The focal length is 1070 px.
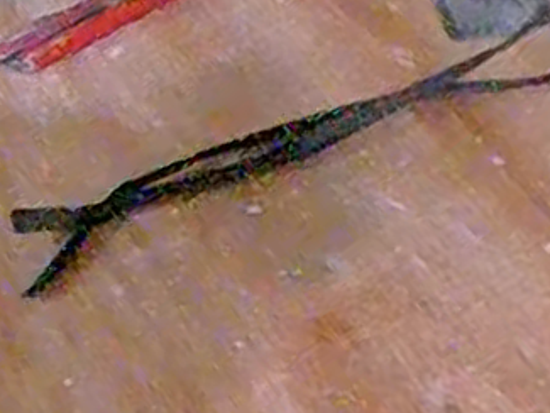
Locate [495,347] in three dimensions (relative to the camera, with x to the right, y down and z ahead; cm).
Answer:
(9.2, 6.0, 47.0)

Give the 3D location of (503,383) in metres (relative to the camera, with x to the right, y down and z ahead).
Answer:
(0.093, 0.073, 0.459)

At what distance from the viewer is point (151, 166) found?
51.7cm

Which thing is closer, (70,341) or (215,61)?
(70,341)

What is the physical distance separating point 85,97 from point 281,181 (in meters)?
0.112

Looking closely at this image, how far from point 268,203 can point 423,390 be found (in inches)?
4.60

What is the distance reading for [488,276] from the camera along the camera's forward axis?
49.2 cm

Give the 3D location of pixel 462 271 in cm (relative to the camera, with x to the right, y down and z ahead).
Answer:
(8.2, 2.9, 49.2)

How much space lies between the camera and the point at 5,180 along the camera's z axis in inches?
20.25

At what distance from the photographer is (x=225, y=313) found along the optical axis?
0.473 metres

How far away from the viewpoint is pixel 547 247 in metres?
0.503

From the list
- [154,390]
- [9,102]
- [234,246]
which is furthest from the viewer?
[9,102]

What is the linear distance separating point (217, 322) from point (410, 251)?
3.77 inches

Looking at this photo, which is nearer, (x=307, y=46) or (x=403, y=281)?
(x=403, y=281)

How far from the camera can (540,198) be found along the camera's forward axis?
0.520 metres

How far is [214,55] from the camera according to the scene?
0.568m

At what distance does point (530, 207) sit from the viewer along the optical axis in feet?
1.697

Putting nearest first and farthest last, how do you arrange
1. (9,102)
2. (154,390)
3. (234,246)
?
1. (154,390)
2. (234,246)
3. (9,102)

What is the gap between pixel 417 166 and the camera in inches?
20.96

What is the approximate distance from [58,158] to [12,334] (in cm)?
10.0

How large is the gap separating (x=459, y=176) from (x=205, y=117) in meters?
0.126

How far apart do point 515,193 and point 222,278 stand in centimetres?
14.5
